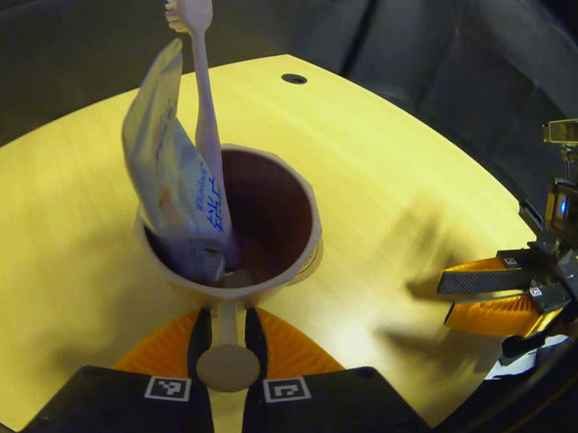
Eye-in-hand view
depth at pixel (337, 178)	31.4 cm
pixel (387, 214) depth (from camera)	29.9 cm
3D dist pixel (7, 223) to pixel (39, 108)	21.0 cm
